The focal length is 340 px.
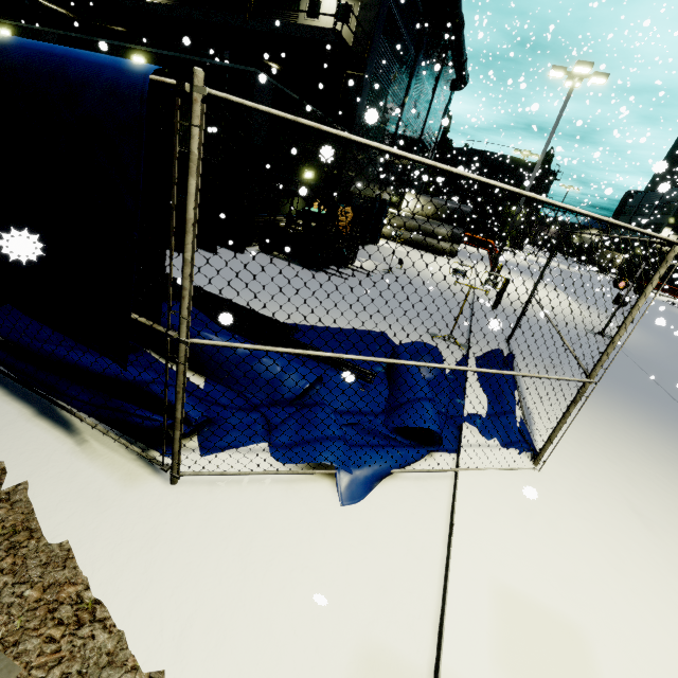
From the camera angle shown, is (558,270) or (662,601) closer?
(662,601)

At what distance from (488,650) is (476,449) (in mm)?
2338

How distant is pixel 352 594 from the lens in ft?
8.80

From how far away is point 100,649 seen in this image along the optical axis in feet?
6.71

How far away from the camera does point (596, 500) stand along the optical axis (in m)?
4.21

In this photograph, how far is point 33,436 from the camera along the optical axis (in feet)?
10.6

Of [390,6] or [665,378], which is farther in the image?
[390,6]

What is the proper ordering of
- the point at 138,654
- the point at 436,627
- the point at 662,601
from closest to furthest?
the point at 138,654 → the point at 436,627 → the point at 662,601

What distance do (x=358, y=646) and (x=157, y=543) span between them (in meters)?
1.69

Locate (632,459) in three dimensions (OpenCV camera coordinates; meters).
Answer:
(4.60, 1.88, 5.30)

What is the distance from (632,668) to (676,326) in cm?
2778

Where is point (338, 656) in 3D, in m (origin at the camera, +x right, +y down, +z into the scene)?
(0.00, 2.16, 2.31)

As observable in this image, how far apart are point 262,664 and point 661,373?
47.0 feet

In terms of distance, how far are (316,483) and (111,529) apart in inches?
70.5

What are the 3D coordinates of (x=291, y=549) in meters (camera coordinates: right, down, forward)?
(-0.40, 1.79, 2.89)

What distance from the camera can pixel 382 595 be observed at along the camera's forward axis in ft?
9.00

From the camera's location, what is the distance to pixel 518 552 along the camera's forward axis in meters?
3.23

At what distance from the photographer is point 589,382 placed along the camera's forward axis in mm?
3889

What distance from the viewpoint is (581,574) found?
3.19m

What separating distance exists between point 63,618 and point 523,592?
3419 mm

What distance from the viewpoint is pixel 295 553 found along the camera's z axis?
286 centimetres

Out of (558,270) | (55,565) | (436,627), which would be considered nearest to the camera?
(55,565)

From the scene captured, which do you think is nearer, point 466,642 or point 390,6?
point 466,642
